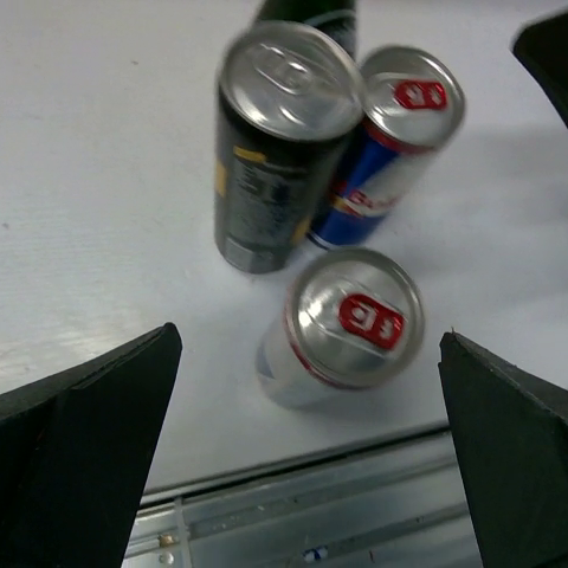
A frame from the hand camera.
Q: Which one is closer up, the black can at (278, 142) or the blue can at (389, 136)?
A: the black can
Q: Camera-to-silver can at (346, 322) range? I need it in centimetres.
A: 16.3 centimeters
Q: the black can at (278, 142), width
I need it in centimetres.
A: 5.2 centimeters
